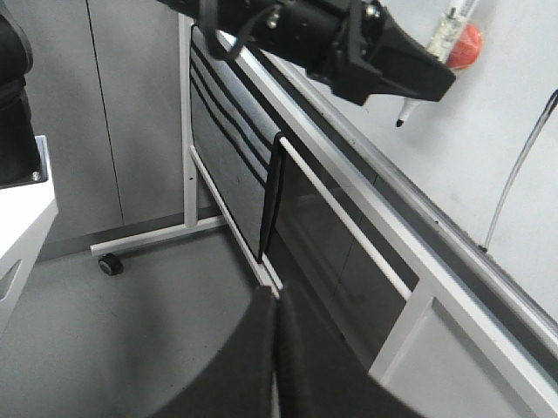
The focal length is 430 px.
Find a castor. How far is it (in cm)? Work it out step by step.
Pixel: (109, 264)
Edges: (101, 256), (119, 274)
Span in pixels = sqrt((119 - 101)^2 + (274 - 256)^2) = 25 px
Actual span ≈ 7.1 cm
Distance = focal length * actual span / span in pixels = 430 * 7.1 / 25 = 122.1 cm
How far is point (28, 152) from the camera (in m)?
0.43
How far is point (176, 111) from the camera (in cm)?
103.6
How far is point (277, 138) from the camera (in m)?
0.61
